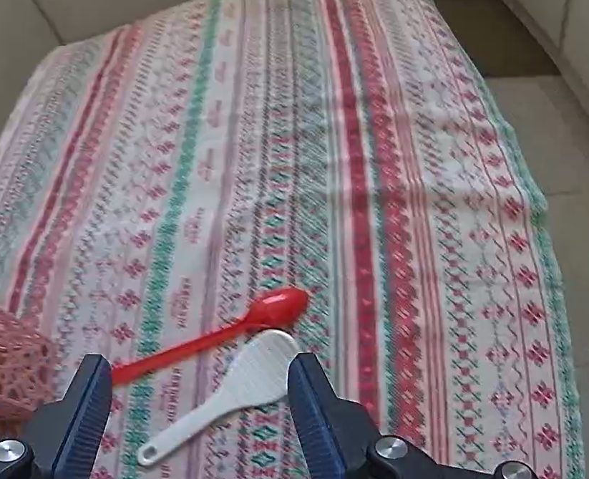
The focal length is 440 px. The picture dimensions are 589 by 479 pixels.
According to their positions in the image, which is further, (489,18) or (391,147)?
(489,18)

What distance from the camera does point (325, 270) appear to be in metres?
0.325

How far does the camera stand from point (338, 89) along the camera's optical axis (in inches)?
16.94

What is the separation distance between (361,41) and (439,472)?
0.481 metres

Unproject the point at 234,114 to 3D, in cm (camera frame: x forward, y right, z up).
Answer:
(43.5, -5.8, 12.8)

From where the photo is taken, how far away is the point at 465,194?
33.2 centimetres

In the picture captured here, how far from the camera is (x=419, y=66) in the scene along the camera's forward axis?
430mm

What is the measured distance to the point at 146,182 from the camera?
16.07 inches

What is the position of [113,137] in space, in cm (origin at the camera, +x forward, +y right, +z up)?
(45.0, -19.8, 11.6)

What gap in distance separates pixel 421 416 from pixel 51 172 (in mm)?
443

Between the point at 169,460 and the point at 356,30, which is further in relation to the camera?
the point at 356,30

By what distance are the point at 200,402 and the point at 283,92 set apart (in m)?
0.313

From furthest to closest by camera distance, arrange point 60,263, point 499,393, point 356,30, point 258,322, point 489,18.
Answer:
point 489,18 → point 356,30 → point 60,263 → point 258,322 → point 499,393

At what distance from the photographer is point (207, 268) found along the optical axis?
33.9 centimetres

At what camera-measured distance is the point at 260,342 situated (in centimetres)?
30.1

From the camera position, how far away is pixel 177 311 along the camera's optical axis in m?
0.324

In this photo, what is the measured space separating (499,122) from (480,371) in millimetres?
237

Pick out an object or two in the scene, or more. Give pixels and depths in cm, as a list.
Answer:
- pink holder (5, 371): 24.4 cm
